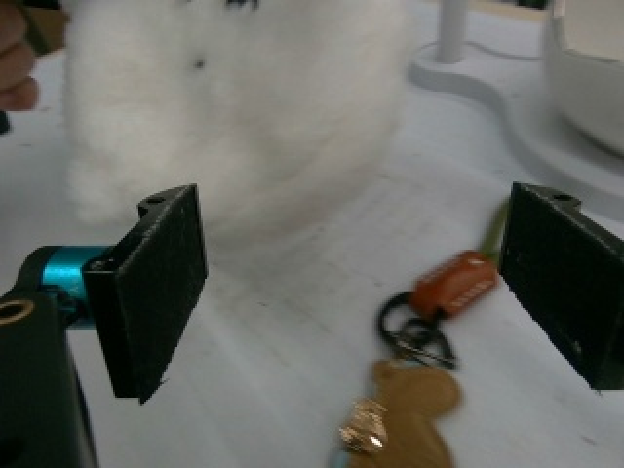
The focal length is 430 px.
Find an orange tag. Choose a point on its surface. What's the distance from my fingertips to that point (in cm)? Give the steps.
Where the fingertips would meet: pixel (352, 258), depth ~ 11.2 cm
Orange tag: pixel (459, 281), depth ~ 18.2 cm
Forward = object depth - fingertip depth = 18.2 - 11.2 = 7.0 cm
Right of the fingertips ~ 5.1 cm
Down from the fingertips ~ 1.4 cm
Total distance = sqrt(forward**2 + right**2 + down**2) = sqrt(7.0**2 + 5.1**2 + 1.4**2) = 8.8 cm
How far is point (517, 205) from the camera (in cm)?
10.6
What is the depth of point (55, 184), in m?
0.301
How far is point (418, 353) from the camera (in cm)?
17.0
